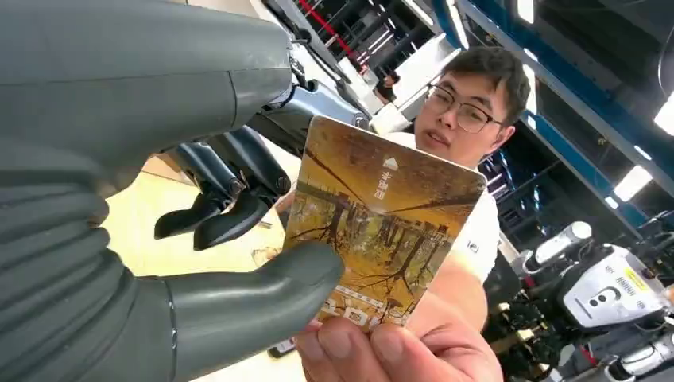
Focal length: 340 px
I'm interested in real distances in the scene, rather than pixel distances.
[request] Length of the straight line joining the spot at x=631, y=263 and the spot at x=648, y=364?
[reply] 0.42 m or so.
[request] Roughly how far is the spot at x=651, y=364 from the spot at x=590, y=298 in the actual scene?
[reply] About 0.34 m apart.
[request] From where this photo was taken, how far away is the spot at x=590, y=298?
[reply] About 1.46 m.
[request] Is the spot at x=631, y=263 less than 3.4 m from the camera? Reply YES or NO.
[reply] YES.
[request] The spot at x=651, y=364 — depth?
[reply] I'd estimate 1.41 m.
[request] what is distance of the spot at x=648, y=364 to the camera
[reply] It's 1.41 m away.
